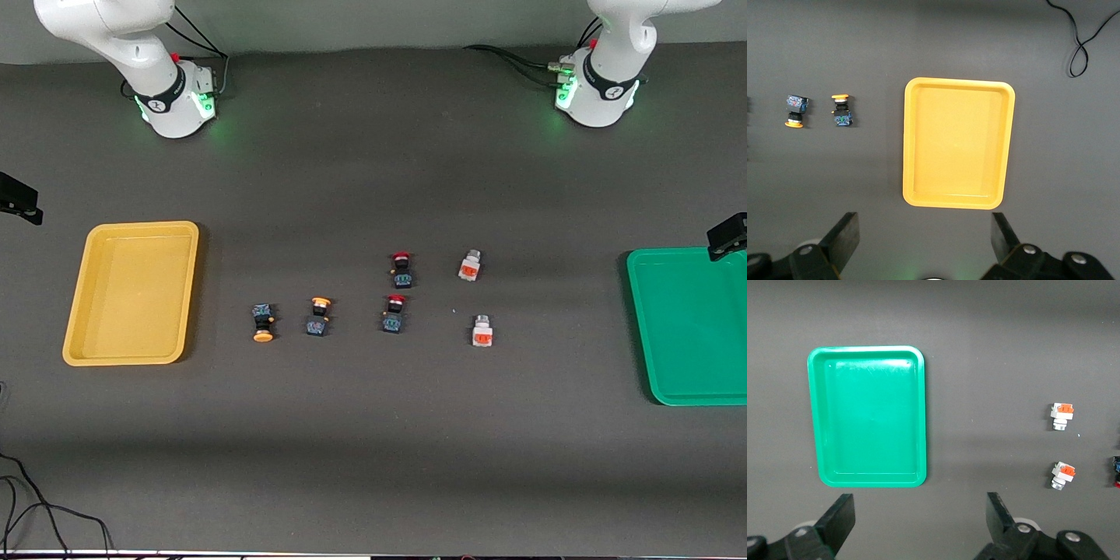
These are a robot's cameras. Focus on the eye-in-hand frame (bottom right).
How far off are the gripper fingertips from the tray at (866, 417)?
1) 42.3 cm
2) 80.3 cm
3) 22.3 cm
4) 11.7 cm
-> 1
